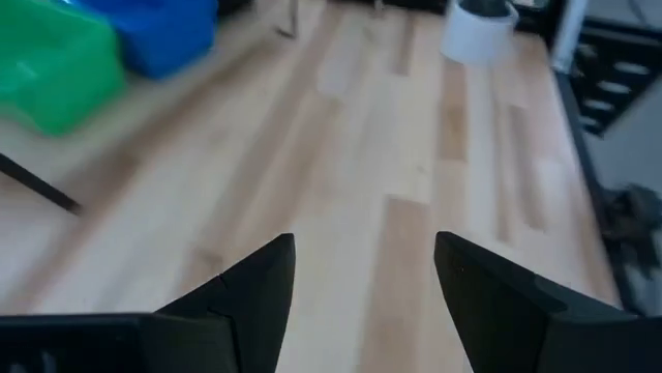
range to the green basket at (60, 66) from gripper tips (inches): 13.5
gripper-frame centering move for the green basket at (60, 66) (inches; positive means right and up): (-10.1, 2.3)
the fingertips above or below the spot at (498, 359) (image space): above
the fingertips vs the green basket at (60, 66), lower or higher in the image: lower
